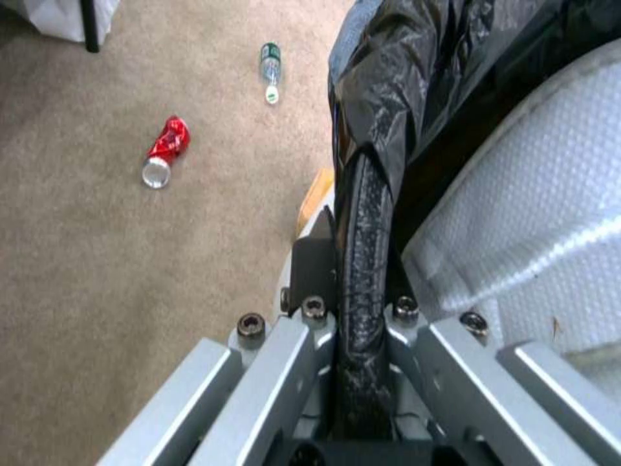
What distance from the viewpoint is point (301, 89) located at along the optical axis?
973 millimetres

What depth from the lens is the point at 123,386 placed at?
463 mm

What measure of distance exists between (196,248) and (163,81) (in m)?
0.36

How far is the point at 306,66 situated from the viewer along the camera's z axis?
3.427 feet

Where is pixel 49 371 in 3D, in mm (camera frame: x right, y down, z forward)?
(-359, 148, 436)

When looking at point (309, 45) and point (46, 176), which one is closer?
point (46, 176)

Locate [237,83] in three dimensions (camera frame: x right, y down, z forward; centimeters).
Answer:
(-19.2, -30.2, 86.9)

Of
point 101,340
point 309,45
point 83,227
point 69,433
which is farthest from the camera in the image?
point 309,45

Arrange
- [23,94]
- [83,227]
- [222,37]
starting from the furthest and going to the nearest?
1. [222,37]
2. [23,94]
3. [83,227]

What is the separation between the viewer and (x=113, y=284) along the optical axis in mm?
519

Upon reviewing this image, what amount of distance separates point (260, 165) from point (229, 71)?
0.870 feet

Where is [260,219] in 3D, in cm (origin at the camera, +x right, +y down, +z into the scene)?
(-10.3, -1.8, 69.0)

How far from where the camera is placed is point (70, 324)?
0.47 meters

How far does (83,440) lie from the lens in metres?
0.42

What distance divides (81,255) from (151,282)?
0.371ft

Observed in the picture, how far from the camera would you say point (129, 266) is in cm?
54.2

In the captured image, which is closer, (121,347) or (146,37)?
(121,347)

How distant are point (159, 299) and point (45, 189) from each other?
0.25m

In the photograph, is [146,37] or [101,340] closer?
[101,340]

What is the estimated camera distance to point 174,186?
64.6cm

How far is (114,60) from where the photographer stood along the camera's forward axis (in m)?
0.74

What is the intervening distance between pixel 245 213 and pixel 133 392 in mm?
326

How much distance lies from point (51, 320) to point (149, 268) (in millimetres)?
143
